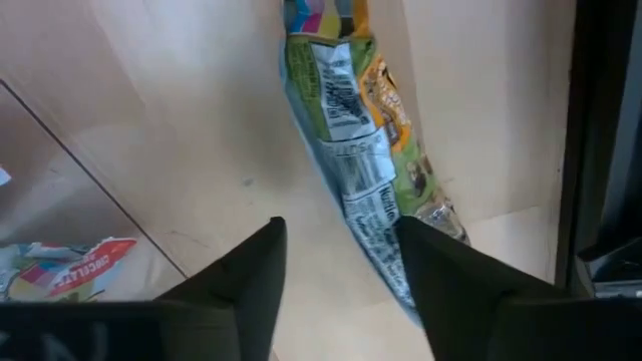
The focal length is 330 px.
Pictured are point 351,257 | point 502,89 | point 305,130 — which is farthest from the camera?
point 351,257

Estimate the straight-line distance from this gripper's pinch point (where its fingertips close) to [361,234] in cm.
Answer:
0.9

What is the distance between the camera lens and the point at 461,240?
0.112m

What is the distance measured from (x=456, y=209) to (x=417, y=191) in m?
0.039

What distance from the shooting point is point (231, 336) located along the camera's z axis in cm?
5.6

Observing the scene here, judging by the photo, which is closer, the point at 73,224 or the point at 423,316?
the point at 423,316

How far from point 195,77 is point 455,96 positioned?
8.3cm

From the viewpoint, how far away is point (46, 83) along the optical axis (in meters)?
0.096

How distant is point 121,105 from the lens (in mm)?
101

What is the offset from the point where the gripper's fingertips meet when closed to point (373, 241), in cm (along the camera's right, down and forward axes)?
(0.6, 0.1, -0.7)

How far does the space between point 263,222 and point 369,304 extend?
0.064 m

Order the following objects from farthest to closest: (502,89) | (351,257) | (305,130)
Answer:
(351,257), (502,89), (305,130)

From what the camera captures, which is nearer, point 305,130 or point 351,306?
point 305,130

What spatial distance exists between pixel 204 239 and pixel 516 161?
12.0cm

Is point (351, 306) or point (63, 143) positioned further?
point (351, 306)

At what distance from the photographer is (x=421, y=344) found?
0.163 meters

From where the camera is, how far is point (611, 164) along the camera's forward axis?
9.9 cm

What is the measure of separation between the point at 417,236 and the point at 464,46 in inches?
2.36

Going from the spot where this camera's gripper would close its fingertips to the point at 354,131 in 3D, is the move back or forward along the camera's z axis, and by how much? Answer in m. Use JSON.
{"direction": "back", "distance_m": 0.027}

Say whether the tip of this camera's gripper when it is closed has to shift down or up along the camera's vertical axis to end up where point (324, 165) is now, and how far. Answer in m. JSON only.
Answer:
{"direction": "up", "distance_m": 0.022}

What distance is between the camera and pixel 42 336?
36mm

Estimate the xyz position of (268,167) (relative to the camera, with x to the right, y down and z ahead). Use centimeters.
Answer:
(-1.8, -0.3, 11.4)

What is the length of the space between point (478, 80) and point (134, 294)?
0.148 meters

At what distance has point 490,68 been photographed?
0.341 ft

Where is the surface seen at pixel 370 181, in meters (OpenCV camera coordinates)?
(0.014, 0.001, 0.090)

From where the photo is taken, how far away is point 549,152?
0.390 feet

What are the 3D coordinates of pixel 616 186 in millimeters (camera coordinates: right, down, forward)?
(94, 3, 102)
